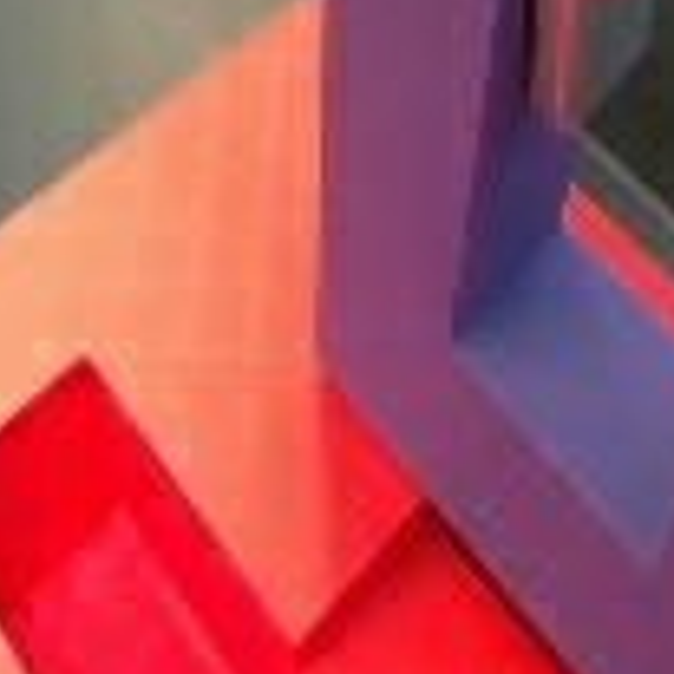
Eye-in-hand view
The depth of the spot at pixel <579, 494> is 15.7 centimetres.
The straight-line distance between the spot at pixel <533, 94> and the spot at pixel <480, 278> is 3.1 centimetres.
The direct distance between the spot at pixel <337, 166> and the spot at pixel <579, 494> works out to 5.5 centimetres.
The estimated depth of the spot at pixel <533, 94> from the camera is 13.8 centimetres.
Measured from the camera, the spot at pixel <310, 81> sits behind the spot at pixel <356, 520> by 5.0 centimetres.
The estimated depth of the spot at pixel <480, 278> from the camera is 16.4 centimetres.
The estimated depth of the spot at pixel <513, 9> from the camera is 12.8 centimetres.
